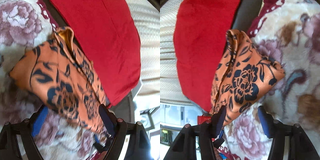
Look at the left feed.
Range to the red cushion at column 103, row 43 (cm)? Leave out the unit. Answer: 33.1
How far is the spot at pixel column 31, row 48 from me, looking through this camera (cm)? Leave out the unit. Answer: 11.5
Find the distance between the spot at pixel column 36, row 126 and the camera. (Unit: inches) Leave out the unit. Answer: 2.2
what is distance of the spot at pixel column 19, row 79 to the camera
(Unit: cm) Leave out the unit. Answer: 6.1
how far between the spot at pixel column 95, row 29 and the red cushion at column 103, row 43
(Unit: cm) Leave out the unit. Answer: 8.3
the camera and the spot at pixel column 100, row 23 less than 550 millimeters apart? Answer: yes
